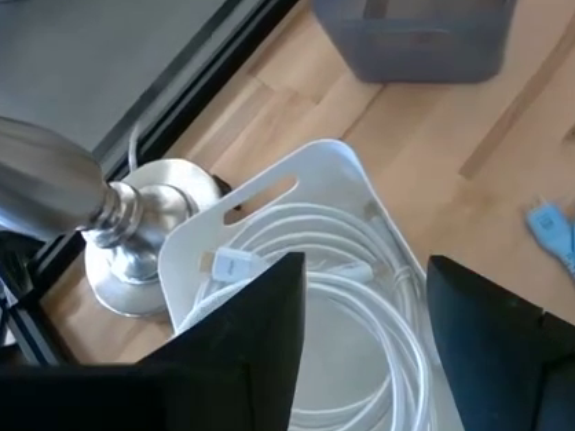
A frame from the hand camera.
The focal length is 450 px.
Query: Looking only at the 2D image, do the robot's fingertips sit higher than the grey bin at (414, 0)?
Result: No.
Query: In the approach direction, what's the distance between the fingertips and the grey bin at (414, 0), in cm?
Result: Roughly 32.7 centimetres ahead of the tips.
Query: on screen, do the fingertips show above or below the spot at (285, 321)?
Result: In the photo, the fingertips are above the spot at (285, 321).
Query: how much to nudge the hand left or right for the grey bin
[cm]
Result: Around 6.6 centimetres right.
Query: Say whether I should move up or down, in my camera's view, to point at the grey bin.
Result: Camera frame says up.
